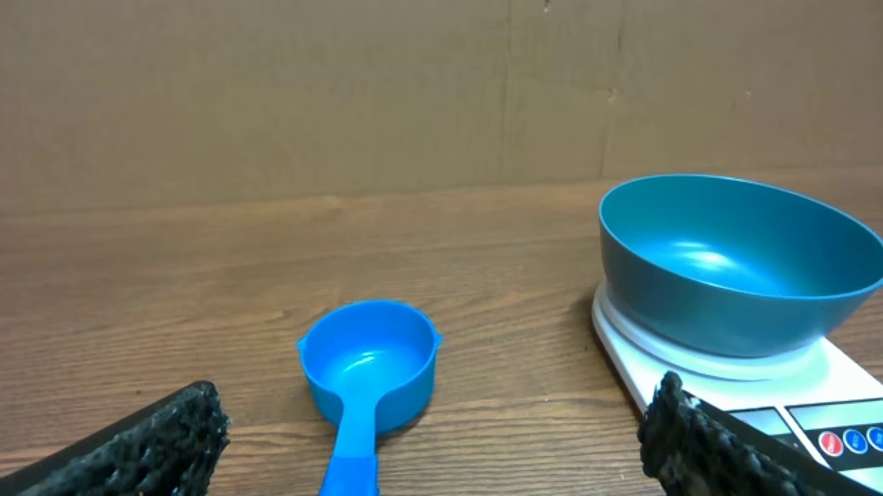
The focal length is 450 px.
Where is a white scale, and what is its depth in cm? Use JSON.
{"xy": [802, 393], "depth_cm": 27.9}
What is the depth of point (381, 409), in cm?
25.3
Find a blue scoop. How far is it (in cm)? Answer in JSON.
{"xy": [369, 345], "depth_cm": 33.2}
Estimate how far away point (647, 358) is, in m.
0.30
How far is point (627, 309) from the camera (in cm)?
31.0
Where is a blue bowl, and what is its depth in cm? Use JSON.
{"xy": [742, 267], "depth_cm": 35.6}
